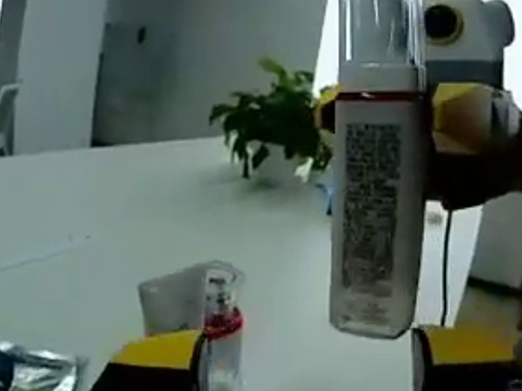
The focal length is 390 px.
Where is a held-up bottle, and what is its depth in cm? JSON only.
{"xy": [376, 173], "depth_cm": 12.2}
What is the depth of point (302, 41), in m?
2.70
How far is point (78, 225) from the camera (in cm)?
64.1
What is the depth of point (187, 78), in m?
3.15
